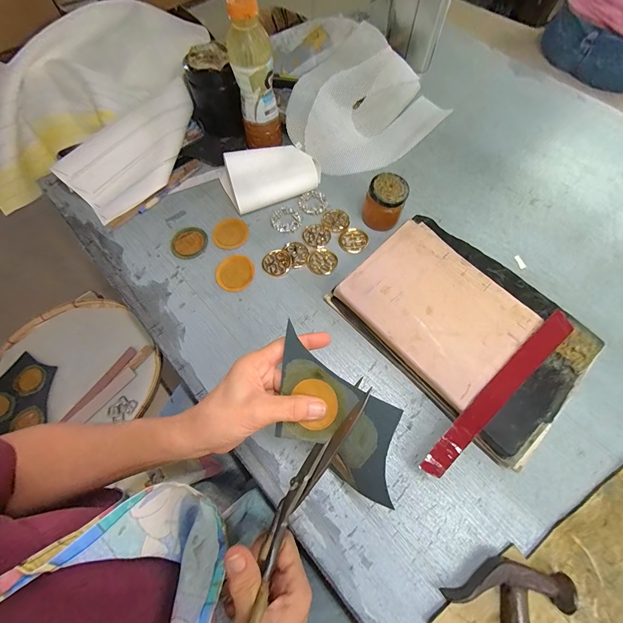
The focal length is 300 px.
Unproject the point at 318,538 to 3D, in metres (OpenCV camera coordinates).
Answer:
(0.007, 0.253, 0.335)

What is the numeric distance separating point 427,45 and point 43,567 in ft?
3.019

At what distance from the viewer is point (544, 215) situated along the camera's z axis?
0.505 meters

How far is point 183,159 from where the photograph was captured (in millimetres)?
559

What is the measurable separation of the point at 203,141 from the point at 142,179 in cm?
14.4

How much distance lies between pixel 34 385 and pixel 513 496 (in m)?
0.849

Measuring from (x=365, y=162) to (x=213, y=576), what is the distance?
23.76 inches

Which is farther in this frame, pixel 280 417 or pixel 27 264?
pixel 27 264

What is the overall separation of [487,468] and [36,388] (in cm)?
81.5

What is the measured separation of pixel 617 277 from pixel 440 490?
41.8 centimetres

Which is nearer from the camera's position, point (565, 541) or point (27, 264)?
point (565, 541)

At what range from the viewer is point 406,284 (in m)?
0.408

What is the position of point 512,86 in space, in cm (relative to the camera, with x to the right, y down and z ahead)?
(42.3, -47.3, 63.4)

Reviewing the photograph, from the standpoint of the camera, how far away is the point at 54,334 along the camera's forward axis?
657 mm

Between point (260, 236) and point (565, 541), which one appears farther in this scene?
point (260, 236)

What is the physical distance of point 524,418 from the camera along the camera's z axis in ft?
1.118

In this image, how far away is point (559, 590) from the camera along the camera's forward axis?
0.958 feet

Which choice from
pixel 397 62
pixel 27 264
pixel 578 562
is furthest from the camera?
pixel 27 264

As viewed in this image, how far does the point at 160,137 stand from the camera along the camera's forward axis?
0.520 m

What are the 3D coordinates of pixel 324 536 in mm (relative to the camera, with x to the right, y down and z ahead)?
(15, 251, 336)

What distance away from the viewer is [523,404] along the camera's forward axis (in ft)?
1.140

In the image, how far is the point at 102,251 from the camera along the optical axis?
1.594 feet

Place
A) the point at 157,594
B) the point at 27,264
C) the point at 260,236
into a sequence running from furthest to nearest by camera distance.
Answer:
the point at 27,264, the point at 260,236, the point at 157,594
